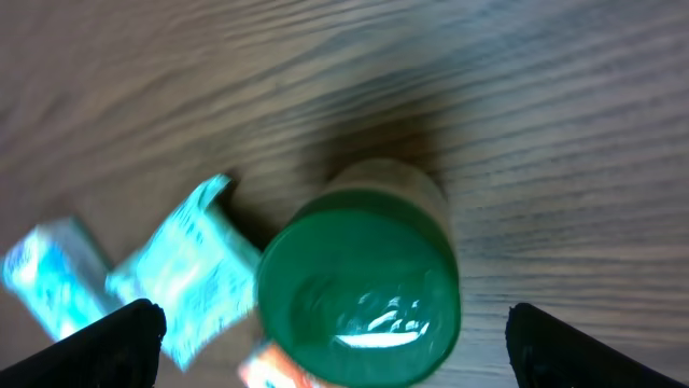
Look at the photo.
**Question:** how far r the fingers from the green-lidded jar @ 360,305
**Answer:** 0.007 meters

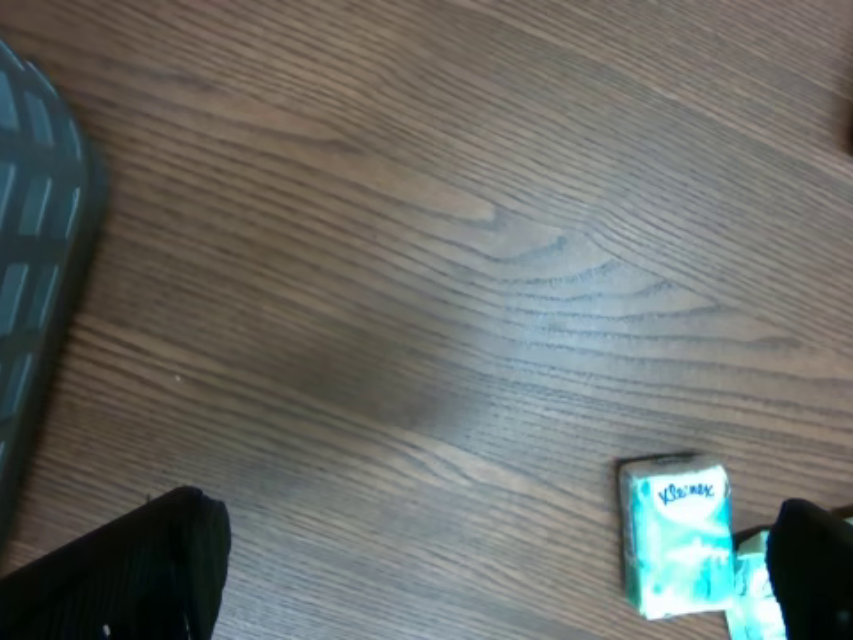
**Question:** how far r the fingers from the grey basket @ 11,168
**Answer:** 0.193 meters

